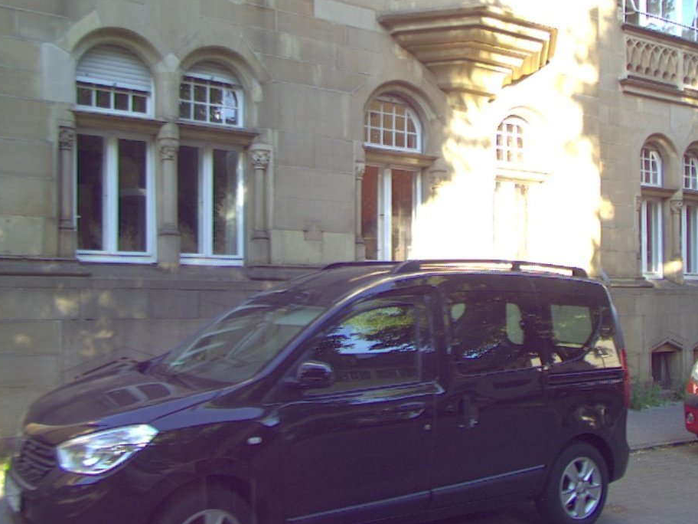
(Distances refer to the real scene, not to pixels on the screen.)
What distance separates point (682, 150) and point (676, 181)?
71 cm

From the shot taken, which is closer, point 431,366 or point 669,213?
point 431,366

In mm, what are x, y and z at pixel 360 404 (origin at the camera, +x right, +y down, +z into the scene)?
(57, 786, 4284)

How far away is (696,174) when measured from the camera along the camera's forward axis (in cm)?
1270

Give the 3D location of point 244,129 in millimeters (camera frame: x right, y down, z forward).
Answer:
(-1071, -1295, 7668)

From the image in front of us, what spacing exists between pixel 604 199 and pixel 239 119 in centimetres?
581

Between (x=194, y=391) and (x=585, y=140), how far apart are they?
8009 mm

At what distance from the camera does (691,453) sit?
26.3ft

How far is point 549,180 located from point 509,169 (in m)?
0.65

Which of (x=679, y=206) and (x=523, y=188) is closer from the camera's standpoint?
(x=523, y=188)

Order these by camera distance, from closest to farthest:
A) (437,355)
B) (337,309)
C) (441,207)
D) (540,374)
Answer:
(337,309)
(437,355)
(540,374)
(441,207)

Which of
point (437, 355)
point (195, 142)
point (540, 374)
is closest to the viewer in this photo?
point (437, 355)

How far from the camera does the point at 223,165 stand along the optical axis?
8.25m

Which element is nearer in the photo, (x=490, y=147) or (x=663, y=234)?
(x=490, y=147)

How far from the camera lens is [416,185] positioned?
930cm

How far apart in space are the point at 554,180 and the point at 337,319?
21.6 feet

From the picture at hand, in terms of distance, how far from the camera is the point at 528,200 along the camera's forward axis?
10.4 m

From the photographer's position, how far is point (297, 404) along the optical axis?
4.21 meters

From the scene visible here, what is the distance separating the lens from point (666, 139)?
1198 centimetres

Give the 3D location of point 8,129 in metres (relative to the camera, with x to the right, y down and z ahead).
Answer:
(-2.95, -1.10, 6.42)

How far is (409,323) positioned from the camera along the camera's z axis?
4657 millimetres

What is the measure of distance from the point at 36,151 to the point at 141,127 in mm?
1035

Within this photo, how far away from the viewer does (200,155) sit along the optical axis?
7.76m
